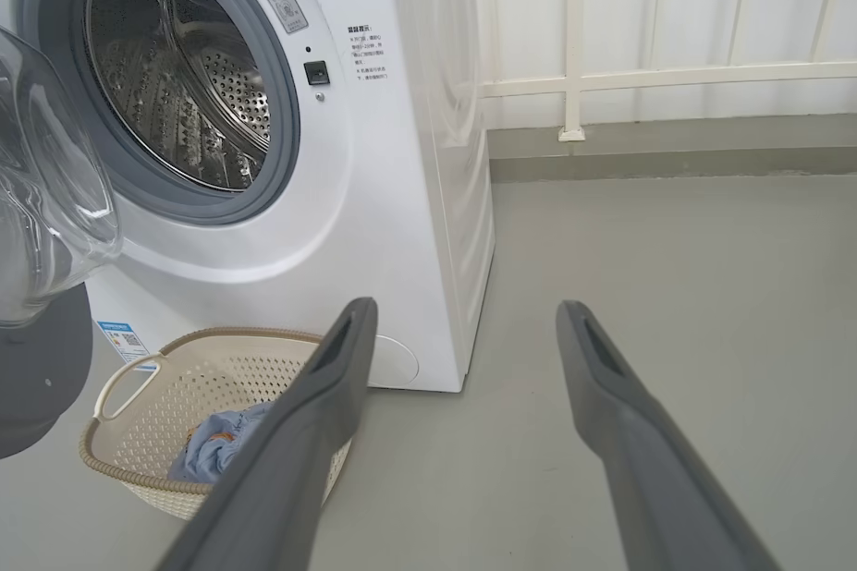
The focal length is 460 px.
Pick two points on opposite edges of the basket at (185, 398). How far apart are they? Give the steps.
Real size ≈ 21.6 cm
Opposite edges: (123, 484), (239, 327)
Apparent size = √((239 − 123)² + (484 − 327)²) = 195 px
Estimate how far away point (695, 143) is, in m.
1.097
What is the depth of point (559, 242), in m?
0.930
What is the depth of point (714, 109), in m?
1.205
